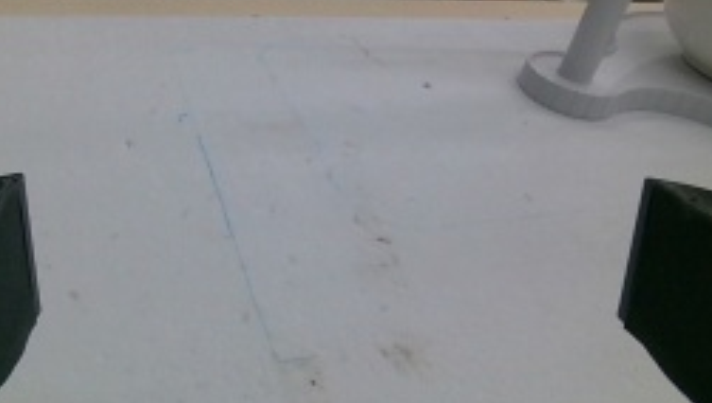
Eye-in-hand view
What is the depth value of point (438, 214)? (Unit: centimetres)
Roughly 28 cm from the viewpoint.
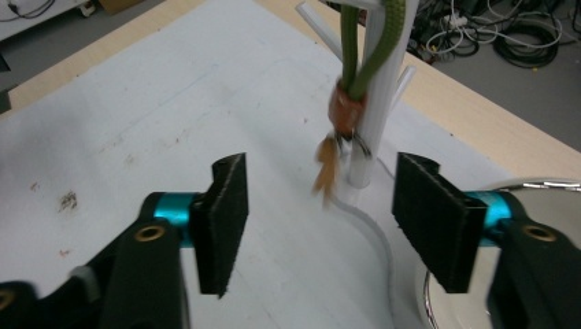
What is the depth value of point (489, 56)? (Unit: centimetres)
Roughly 116 cm from the viewpoint.
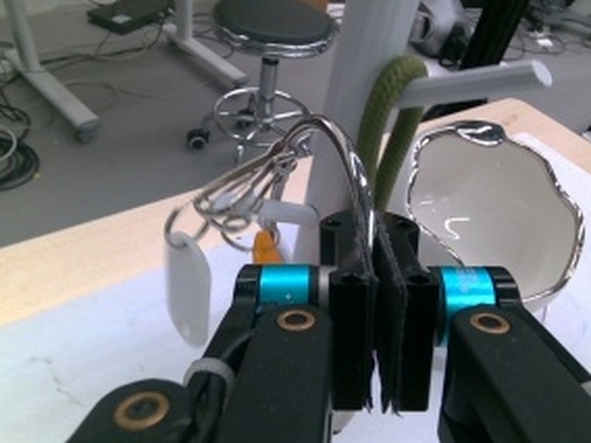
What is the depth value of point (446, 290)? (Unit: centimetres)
Roughly 8 cm from the viewpoint.
